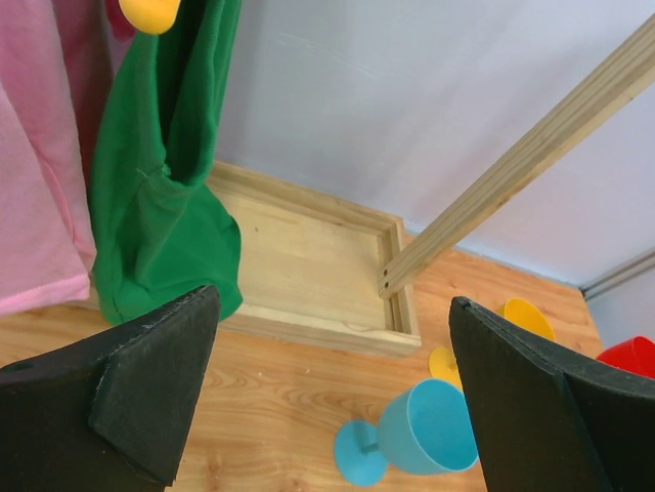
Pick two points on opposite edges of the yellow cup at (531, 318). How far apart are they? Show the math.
Actual span ≈ 7.4 cm
Endpoints: (505, 303), (552, 330)
Span in pixels = √((552 - 505)² + (330 - 303)²) = 54 px
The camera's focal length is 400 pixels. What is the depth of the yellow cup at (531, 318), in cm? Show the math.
Depth = focal length · actual span / span in pixels = 400 · 7.4 / 54 = 54.8 cm
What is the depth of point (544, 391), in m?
0.081
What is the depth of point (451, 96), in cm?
56.1
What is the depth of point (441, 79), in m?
0.541
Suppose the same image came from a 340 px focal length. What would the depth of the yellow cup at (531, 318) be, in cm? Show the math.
Depth = focal length · actual span / span in pixels = 340 · 7.4 / 54 = 46.6 cm
